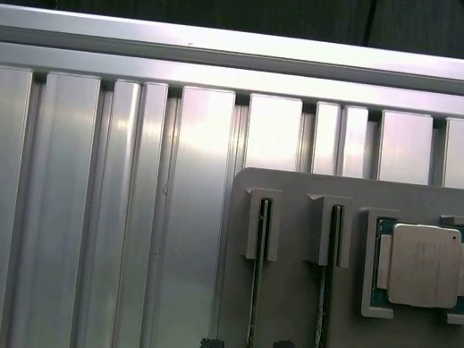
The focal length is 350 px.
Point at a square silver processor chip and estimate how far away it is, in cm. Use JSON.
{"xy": [426, 265], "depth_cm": 18.5}
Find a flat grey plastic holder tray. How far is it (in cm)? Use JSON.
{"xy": [291, 201], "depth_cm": 19.9}
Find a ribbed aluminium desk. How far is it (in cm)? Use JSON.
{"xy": [80, 224], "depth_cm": 20.0}
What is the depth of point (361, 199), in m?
0.199
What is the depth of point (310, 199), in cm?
19.7
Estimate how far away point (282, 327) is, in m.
0.194
